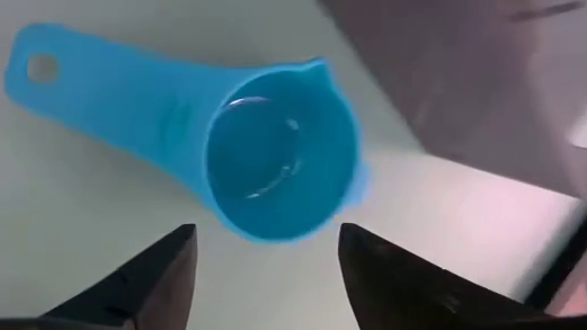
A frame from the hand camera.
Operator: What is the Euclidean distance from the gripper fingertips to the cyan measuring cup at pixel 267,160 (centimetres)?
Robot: 7.6cm
